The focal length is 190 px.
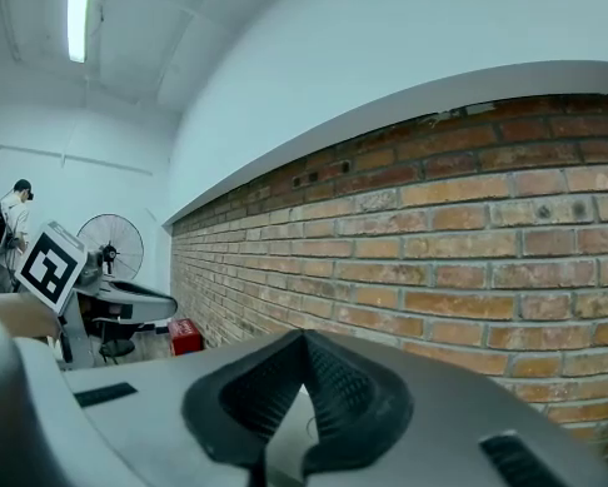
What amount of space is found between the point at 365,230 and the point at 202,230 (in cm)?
119.2

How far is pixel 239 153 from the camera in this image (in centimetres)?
64.3

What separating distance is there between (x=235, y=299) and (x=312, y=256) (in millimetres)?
511

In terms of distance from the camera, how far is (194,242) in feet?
4.476

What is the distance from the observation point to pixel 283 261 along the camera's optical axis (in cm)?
65.2

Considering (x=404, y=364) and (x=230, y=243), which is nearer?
(x=404, y=364)

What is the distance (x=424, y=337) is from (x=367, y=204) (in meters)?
0.335

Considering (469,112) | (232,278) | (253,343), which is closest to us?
(253,343)

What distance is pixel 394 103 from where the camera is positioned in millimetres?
293

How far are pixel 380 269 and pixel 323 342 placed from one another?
1.201 ft

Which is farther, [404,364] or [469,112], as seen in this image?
[469,112]

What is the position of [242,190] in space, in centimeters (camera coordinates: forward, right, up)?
(88.9, -30.8, 25.8)

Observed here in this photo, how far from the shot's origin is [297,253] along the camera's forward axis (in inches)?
23.95

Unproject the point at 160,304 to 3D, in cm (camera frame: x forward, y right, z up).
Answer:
(20.0, -17.8, -7.9)

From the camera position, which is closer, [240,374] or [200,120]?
[240,374]

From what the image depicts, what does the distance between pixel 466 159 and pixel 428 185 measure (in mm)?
99

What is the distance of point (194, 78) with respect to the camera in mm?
1581

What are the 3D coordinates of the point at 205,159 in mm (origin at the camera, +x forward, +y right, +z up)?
(935, -555, 464)

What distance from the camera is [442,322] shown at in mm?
321

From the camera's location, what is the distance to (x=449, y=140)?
315 millimetres

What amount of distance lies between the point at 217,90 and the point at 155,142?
5.497 feet

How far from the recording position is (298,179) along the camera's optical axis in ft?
2.054

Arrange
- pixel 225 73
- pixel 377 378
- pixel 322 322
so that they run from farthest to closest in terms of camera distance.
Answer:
pixel 225 73
pixel 322 322
pixel 377 378
